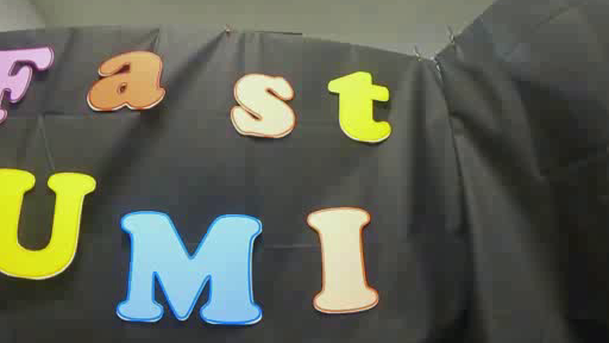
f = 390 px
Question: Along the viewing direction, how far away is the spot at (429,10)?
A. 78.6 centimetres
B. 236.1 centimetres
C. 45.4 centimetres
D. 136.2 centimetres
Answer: B. 236.1 centimetres

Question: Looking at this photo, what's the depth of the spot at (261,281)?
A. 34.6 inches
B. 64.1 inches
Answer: A. 34.6 inches

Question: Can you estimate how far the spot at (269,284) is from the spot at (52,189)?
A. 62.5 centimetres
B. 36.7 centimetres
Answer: A. 62.5 centimetres

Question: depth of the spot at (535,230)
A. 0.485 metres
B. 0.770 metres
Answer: B. 0.770 metres

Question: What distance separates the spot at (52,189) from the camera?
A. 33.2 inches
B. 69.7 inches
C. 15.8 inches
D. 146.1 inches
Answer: A. 33.2 inches

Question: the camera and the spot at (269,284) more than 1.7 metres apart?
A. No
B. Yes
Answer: A. No

